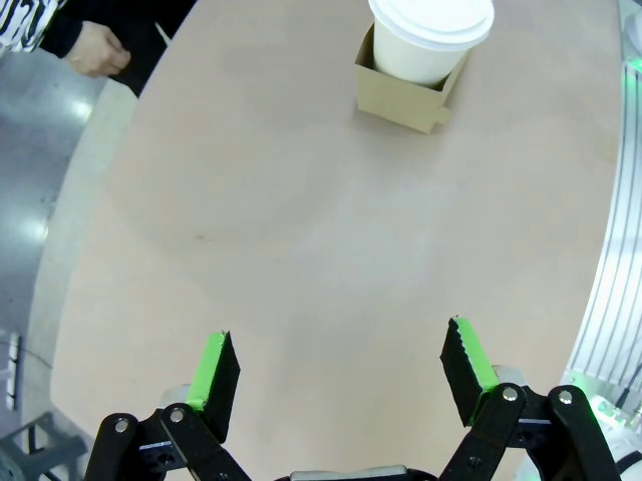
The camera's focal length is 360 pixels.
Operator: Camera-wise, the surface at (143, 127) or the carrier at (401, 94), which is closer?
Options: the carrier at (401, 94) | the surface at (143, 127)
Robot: the carrier at (401, 94)
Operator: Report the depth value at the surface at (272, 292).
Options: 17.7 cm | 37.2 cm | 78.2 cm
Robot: 37.2 cm
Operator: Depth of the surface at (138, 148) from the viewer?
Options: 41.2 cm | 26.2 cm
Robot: 41.2 cm
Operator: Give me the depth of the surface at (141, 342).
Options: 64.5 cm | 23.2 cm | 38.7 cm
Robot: 38.7 cm
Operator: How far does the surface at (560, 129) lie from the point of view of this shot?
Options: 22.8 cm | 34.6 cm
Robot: 34.6 cm
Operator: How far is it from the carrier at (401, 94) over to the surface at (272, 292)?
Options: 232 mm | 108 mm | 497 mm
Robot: 232 mm
